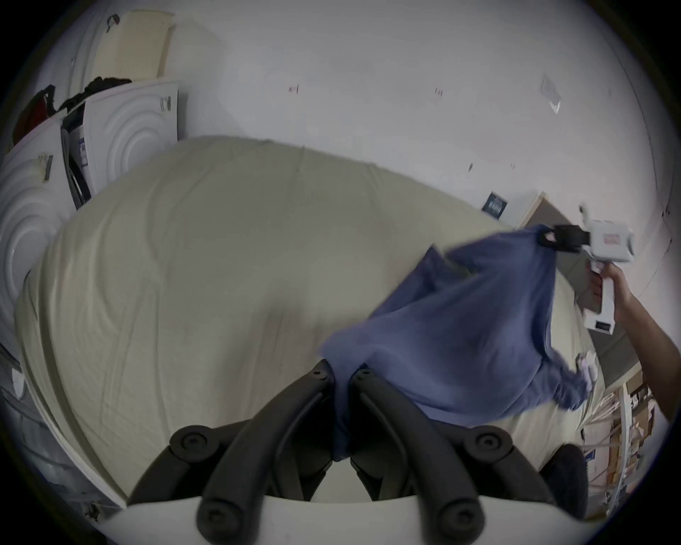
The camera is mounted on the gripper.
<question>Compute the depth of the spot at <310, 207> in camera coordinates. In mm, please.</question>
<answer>405</answer>
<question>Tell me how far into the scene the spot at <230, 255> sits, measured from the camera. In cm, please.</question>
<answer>26.7</answer>
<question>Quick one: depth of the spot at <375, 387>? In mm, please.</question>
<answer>76</answer>
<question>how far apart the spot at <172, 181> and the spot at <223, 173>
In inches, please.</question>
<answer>5.6</answer>
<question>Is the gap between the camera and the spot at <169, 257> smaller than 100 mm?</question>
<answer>nope</answer>
